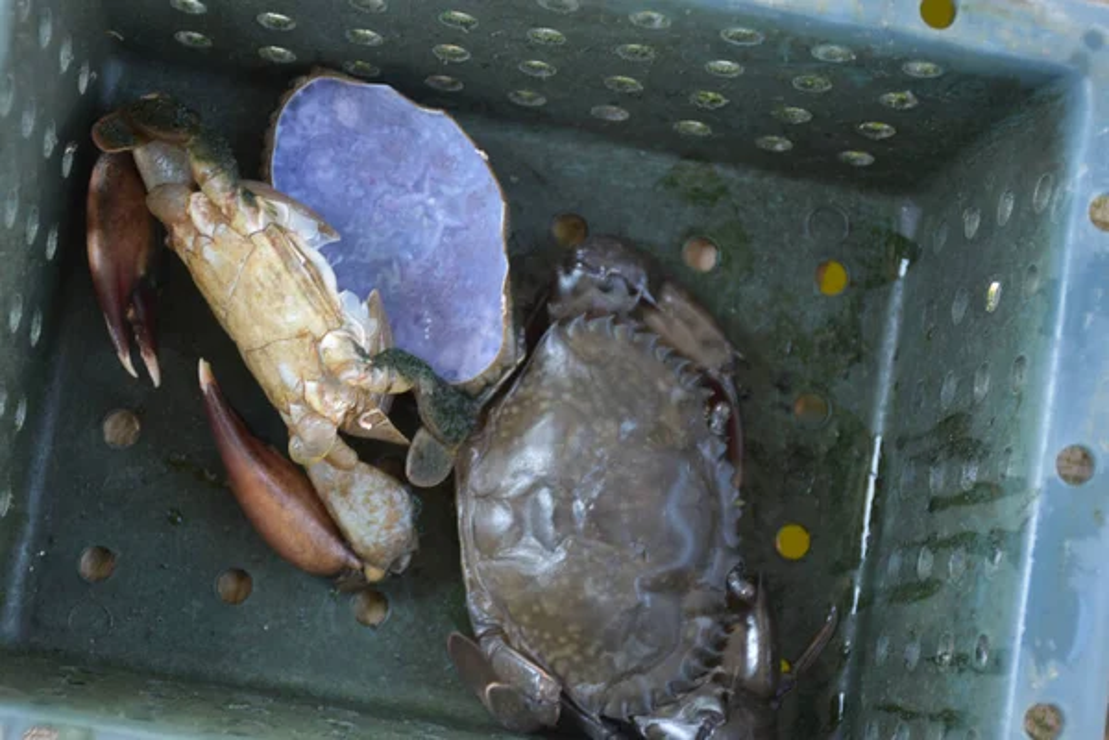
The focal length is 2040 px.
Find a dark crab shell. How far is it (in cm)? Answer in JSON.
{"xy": [601, 517], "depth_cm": 67.1}
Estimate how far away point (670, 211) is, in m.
0.746
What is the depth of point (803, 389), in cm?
74.9
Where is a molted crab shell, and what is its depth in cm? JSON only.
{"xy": [403, 217], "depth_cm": 68.3}
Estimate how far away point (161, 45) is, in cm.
69.3
